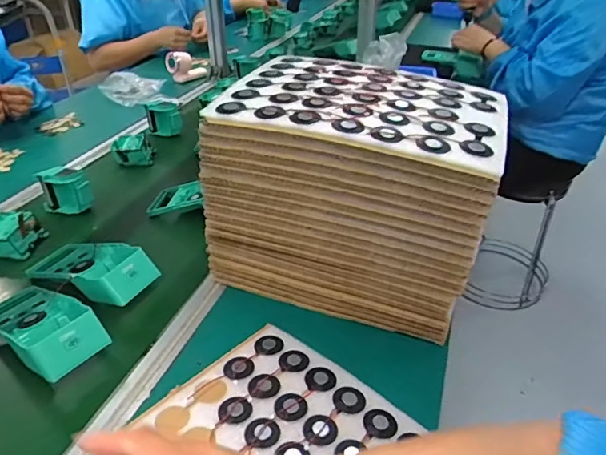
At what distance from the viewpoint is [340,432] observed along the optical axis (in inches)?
18.70

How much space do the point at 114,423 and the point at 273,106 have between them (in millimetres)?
369

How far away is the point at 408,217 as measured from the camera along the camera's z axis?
0.507m

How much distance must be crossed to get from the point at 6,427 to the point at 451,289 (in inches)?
21.01

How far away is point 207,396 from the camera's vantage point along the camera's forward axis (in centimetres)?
50.6

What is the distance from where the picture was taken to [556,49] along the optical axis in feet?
3.340

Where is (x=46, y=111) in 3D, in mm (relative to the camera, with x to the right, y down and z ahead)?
(-680, -307, 1292)

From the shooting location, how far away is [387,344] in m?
0.616

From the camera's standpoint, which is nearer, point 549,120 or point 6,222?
point 6,222

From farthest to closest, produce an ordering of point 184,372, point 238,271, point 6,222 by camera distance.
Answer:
point 6,222 > point 238,271 > point 184,372

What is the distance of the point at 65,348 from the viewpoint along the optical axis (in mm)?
529

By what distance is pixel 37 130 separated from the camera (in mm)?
1157

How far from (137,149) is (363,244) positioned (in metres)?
0.608

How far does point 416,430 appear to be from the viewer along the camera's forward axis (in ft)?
1.584

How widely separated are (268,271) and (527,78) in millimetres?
777

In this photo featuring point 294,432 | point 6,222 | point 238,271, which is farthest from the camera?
point 6,222

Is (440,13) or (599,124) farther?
(440,13)

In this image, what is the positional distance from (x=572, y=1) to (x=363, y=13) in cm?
46.5

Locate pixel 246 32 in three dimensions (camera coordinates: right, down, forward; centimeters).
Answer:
(-21.5, -74.7, 186.2)

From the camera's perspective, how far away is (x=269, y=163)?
53.2 cm

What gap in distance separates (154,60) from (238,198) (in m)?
1.294

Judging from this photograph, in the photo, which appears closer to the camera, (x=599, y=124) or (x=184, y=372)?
(x=184, y=372)

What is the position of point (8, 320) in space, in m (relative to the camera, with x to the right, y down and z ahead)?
(-0.363, 0.114, 0.600)
